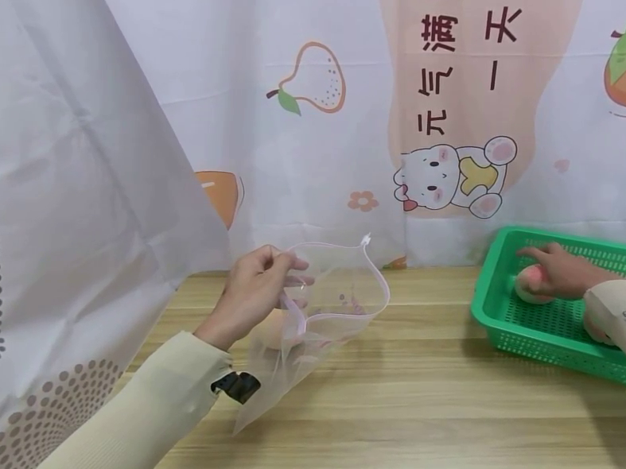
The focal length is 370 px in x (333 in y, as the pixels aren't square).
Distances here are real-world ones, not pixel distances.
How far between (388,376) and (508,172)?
1.303 ft

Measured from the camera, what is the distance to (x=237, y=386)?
0.373m

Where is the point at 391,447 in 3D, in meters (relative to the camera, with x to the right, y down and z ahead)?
(0.095, 0.293, 0.431)

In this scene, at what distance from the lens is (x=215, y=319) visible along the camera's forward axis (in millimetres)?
363

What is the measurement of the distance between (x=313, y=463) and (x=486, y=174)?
51.3cm

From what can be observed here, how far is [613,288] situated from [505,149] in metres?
0.269

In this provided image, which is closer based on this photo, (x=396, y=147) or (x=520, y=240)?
(x=396, y=147)

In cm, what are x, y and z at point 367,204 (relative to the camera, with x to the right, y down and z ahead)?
(9.1, -5.6, 61.6)

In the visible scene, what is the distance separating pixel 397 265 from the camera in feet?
2.358

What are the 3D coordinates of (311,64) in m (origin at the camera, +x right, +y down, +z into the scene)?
(0.001, -0.246, 0.507)

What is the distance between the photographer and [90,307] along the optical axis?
1.856ft

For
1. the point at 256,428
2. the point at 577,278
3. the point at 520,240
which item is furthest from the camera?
the point at 520,240

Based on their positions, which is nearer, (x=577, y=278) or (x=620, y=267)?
(x=577, y=278)

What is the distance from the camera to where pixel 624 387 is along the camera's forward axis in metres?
0.428

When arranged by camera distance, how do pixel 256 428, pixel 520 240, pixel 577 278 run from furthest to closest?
1. pixel 520 240
2. pixel 256 428
3. pixel 577 278

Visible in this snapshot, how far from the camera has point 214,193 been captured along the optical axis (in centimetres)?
59.0

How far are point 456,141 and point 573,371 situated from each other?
417 mm

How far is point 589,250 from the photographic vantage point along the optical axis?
54.8 cm

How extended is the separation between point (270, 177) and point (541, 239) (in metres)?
0.483

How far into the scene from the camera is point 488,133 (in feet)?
1.687

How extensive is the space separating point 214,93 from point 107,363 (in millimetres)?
441

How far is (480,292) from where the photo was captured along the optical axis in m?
0.498
